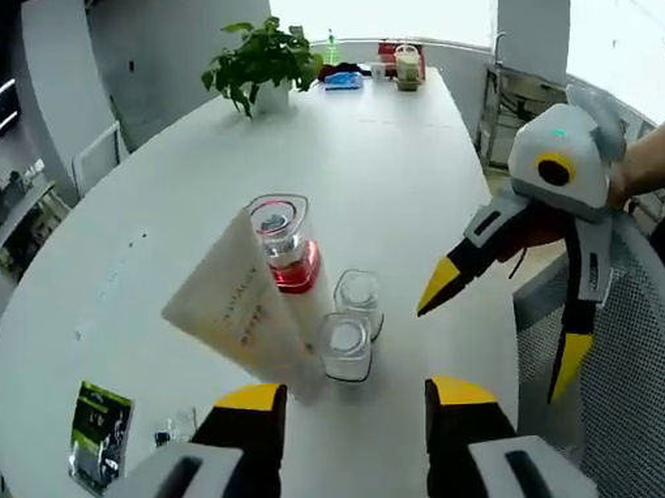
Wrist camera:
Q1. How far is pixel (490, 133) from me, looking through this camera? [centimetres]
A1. Approx. 163.4 centimetres

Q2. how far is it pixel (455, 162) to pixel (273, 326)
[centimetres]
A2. Approx. 49.1 centimetres

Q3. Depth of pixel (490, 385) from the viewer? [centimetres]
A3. Approx. 21.0 centimetres

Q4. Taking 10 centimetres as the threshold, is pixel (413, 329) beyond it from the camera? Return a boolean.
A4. True

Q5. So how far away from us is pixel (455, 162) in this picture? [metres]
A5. Approx. 0.489 metres

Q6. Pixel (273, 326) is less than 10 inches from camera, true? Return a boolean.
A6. True

